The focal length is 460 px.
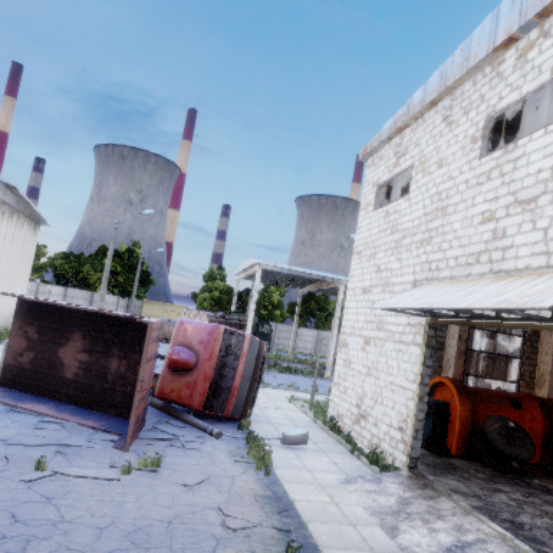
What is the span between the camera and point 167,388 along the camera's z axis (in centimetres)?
1498

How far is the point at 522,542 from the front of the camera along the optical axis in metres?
8.21

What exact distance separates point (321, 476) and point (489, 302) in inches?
253

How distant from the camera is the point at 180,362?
48.5 feet

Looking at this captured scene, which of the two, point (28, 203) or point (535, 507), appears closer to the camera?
point (535, 507)

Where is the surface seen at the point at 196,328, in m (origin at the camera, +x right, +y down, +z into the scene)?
(-2.65, 1.74, 15.32)

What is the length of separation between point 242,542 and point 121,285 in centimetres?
5016

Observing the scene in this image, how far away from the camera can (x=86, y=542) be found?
6.67 meters

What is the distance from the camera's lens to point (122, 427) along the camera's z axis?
493 inches

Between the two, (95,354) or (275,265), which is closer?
(95,354)

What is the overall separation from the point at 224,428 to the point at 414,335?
22.0 feet

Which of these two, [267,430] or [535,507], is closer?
[535,507]

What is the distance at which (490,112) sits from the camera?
11290 mm

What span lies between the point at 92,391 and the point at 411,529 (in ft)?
32.0

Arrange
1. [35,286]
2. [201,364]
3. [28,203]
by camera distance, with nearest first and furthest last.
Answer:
[201,364] < [28,203] < [35,286]

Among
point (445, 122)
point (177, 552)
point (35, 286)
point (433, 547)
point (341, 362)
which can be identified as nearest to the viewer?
point (177, 552)

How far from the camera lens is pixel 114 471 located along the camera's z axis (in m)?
9.55

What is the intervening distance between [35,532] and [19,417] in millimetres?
6540

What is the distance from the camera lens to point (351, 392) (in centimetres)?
1637

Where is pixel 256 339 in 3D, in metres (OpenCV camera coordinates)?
(-0.69, 2.27, 16.29)

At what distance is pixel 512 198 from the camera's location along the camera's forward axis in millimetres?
9883

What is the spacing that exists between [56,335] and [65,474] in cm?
671

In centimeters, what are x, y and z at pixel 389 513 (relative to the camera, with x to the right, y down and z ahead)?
(238, 495, 942)
